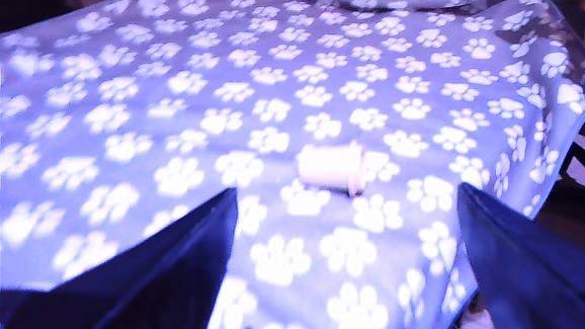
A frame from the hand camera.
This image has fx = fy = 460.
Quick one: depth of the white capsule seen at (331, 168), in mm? 315 mm
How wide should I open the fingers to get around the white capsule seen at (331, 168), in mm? 31 mm
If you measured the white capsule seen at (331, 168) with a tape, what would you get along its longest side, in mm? 46 mm
